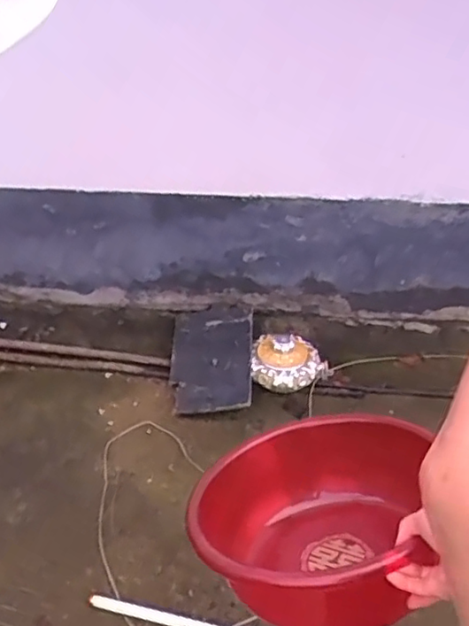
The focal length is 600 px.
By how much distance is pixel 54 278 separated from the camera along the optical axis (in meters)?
1.658

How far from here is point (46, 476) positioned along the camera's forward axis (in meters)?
1.448

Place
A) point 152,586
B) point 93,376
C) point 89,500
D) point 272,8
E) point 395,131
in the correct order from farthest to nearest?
point 93,376
point 89,500
point 152,586
point 395,131
point 272,8

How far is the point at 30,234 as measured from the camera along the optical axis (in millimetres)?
1536

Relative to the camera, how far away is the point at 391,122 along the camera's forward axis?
1118mm

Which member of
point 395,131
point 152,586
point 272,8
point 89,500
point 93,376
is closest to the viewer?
point 272,8

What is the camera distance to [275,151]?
1297 millimetres

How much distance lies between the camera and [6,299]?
67.31 inches

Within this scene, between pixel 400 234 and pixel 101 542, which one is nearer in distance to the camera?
pixel 101 542

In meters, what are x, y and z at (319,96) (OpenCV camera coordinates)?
(0.148, -0.380, 1.051)

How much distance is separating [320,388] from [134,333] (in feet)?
1.774

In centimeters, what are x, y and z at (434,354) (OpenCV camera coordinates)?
(56.4, 11.8, 169.2)

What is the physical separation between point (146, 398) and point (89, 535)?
357mm

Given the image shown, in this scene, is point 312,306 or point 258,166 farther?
point 312,306

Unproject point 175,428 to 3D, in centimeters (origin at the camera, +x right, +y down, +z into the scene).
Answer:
(-15.0, 29.2, 152.2)

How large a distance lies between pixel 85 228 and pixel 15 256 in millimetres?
230

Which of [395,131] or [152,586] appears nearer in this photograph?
[395,131]

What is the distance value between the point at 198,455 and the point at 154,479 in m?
0.124

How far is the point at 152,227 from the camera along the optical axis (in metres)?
1.512

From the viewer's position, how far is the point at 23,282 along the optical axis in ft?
5.481

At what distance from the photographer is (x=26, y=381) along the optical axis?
1.584 metres

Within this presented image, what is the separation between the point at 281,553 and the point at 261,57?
29.97 inches

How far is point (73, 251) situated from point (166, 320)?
32.4 cm
